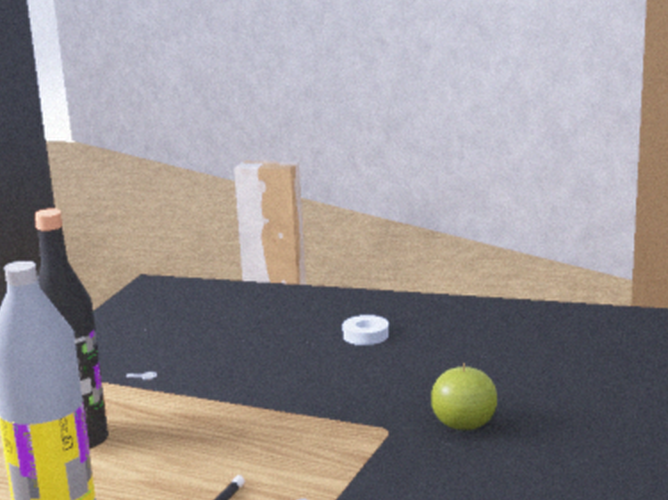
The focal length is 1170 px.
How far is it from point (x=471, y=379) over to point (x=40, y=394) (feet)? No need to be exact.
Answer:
Approx. 2 feet.
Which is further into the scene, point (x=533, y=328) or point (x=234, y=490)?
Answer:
Point (x=533, y=328).
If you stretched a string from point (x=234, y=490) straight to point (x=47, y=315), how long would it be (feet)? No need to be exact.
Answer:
Approx. 1 foot.
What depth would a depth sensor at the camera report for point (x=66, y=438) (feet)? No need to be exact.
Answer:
Approx. 4 feet.
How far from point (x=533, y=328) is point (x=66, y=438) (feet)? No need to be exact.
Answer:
Approx. 3 feet.
